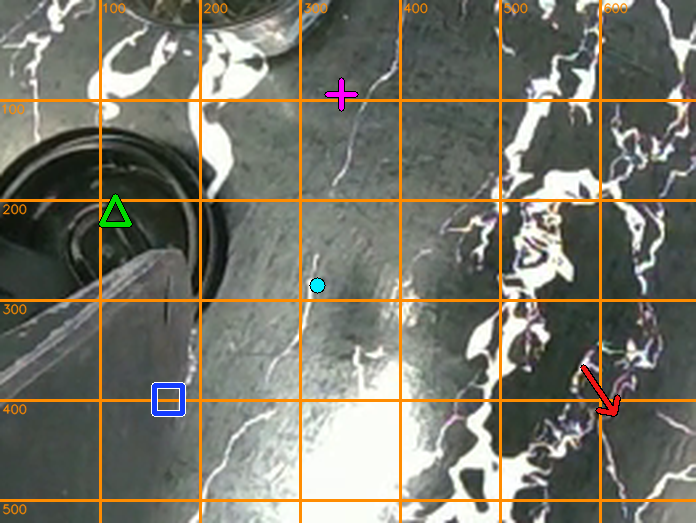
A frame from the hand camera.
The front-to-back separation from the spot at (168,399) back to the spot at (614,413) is 248 mm.
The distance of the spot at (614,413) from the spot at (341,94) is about 162 mm.
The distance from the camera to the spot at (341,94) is 410 mm.
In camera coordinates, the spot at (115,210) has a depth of 413 mm.
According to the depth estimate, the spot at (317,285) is 408 mm from the camera.
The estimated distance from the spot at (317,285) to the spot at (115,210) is 82 mm.
